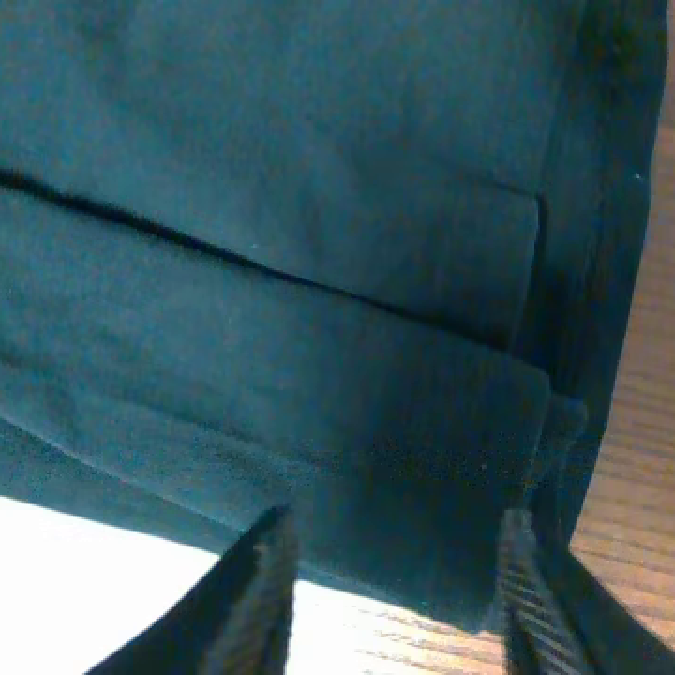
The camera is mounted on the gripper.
Please report the distance between the fingertips and the black garment at pixel x=222, y=237.
(A) 15.3 cm
(B) 27.8 cm
(C) 4.6 cm
(D) 8.4 cm
Answer: (D)
